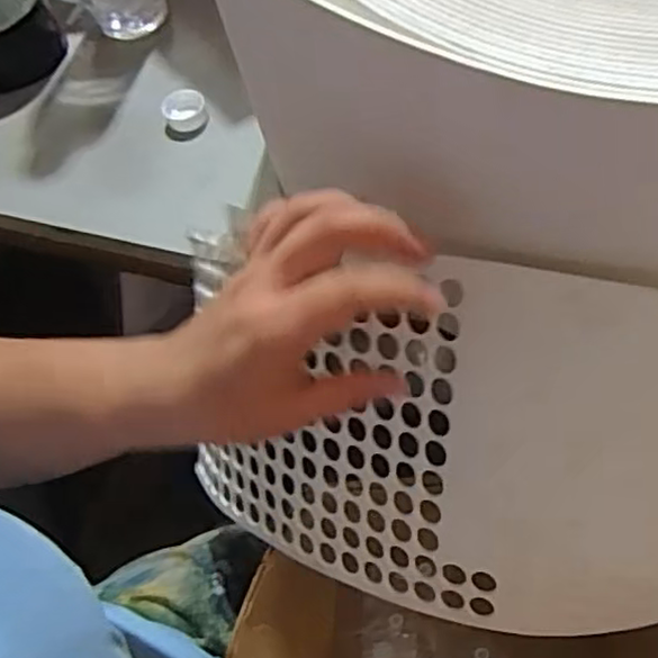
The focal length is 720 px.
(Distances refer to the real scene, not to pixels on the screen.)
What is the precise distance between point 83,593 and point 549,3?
31.9cm

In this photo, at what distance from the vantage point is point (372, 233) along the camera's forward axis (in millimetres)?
299

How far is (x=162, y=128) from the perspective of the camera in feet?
2.001

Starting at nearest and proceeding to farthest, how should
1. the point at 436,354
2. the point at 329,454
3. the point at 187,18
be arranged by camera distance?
the point at 436,354, the point at 329,454, the point at 187,18

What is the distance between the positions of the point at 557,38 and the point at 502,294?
111 mm

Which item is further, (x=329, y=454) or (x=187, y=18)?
(x=187, y=18)

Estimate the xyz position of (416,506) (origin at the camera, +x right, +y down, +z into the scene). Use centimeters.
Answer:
(4.9, 9.7, 38.0)

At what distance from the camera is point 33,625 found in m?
0.298

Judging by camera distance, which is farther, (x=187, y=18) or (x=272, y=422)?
(x=187, y=18)

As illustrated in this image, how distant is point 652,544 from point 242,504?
0.267 m

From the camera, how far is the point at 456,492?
14.35 inches

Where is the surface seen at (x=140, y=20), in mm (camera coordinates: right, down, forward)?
(-151, -258, 692)

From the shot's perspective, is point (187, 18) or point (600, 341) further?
point (187, 18)

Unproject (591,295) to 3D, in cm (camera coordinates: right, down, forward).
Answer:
(11.8, -1.5, 31.1)

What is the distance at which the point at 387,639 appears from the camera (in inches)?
19.26

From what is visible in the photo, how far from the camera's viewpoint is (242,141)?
0.595m

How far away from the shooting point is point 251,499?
0.475 metres

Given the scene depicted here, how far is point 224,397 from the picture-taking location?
0.315 meters

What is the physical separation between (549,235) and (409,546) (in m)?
0.183

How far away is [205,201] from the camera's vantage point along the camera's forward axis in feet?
1.823

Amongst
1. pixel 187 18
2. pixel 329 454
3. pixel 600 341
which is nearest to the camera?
pixel 600 341

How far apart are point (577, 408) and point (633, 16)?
164 mm

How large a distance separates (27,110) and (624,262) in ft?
1.701
